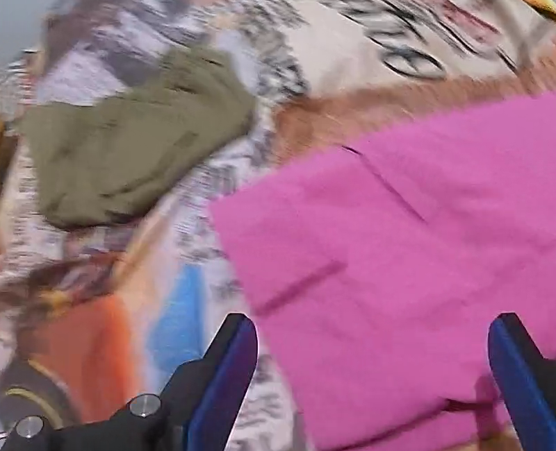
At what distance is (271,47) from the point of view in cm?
43.6

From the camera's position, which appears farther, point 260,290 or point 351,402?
point 260,290

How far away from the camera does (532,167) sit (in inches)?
9.58

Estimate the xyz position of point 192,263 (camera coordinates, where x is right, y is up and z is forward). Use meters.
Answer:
(-0.059, -0.025, 0.285)

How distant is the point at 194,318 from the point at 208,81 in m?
0.28

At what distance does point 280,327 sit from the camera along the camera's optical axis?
0.20m

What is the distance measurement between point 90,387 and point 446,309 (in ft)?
0.87

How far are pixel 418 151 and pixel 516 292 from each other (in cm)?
11.4

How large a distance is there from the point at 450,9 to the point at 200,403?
1.719ft

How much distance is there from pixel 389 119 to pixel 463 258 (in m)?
0.21

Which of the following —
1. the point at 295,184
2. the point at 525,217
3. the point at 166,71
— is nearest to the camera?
the point at 525,217

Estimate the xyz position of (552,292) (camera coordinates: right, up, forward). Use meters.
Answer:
(0.124, -0.032, 0.165)

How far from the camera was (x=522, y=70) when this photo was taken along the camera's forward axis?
1.262 ft

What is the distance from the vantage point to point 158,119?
451 mm

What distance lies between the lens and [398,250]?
0.21 m

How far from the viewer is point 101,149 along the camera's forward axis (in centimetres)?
45.2

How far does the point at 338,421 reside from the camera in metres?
0.15

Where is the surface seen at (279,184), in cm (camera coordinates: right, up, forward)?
(0.0, 2.5, 25.5)

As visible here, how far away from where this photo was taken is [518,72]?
38.9 cm

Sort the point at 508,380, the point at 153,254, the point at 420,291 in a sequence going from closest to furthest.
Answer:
the point at 508,380, the point at 420,291, the point at 153,254

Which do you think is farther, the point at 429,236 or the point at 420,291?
the point at 429,236

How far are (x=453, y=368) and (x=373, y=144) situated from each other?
155mm

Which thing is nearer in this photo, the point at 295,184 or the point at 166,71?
the point at 295,184
